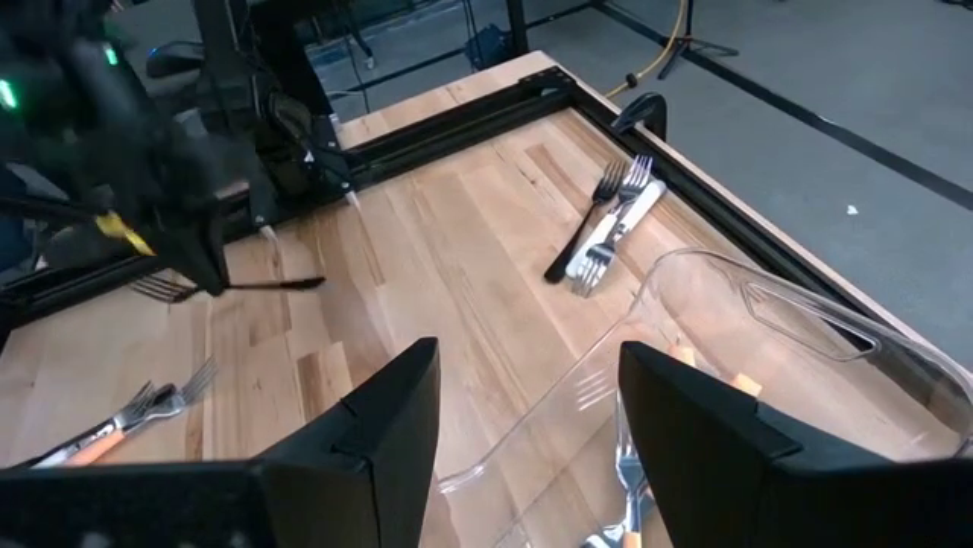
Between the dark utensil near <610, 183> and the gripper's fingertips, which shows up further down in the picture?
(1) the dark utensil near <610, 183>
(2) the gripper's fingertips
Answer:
2
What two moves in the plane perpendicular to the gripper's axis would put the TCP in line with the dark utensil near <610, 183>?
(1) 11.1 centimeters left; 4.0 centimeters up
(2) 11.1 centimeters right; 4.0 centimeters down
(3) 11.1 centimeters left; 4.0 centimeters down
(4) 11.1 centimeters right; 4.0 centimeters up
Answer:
2
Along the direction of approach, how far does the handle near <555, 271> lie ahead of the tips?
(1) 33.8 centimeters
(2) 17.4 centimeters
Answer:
1
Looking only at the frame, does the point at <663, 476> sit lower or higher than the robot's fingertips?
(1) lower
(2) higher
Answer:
1
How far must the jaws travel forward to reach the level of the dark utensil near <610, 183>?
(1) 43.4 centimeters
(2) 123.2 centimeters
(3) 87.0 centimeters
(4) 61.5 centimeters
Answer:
1
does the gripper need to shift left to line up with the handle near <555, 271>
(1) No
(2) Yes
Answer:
1
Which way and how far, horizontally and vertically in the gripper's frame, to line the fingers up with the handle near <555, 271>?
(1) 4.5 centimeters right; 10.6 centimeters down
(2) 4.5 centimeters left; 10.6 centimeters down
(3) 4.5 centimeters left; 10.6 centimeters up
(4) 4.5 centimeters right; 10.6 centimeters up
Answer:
1
